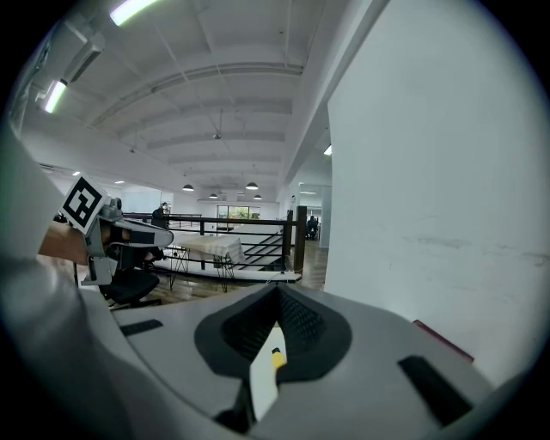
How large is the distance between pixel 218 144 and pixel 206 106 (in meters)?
1.982

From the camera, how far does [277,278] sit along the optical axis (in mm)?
2099

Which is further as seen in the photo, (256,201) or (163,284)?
(256,201)

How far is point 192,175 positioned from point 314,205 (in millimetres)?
5543

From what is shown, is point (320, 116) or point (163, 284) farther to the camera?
point (163, 284)

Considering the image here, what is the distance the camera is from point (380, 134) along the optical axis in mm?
420

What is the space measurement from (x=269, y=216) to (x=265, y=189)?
1.216 meters

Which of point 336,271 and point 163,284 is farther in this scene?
point 163,284

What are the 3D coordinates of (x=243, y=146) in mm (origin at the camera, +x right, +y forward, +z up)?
(-1291, 4554, 2826)

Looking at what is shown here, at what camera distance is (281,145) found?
4.483 m

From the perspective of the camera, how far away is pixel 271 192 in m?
5.906

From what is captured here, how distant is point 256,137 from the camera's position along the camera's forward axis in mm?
3903

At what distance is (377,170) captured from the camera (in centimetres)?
46.9

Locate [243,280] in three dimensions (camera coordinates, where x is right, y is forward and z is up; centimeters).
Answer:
(-56.4, 204.1, -103.4)

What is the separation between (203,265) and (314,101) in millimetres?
2893

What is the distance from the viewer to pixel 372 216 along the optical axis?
510mm

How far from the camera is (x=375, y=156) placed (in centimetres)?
47.0

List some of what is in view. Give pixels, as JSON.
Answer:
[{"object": "knife", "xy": [278, 358]}]
